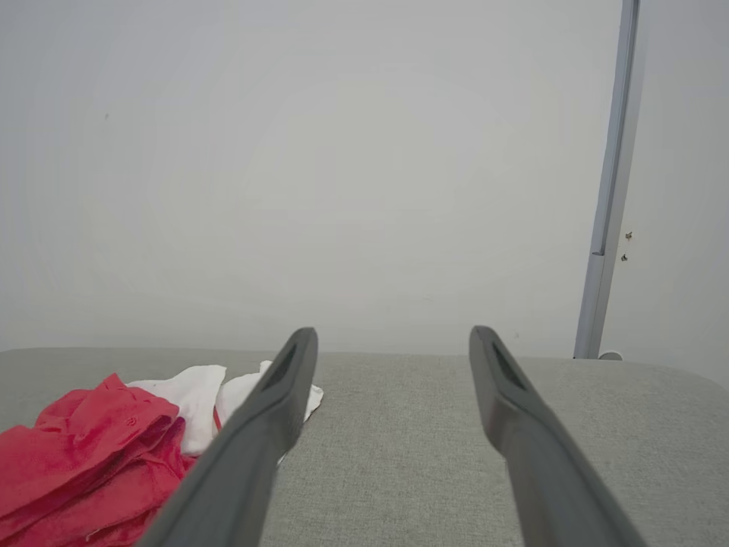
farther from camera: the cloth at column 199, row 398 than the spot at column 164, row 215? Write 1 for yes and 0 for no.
0
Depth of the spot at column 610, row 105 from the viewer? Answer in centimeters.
About 52.5 cm
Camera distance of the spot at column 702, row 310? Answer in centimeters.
About 63.1 cm
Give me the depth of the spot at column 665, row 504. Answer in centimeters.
About 24.1 cm
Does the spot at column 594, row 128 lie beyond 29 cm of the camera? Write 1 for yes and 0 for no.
1
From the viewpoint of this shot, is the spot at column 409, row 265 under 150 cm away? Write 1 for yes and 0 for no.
1
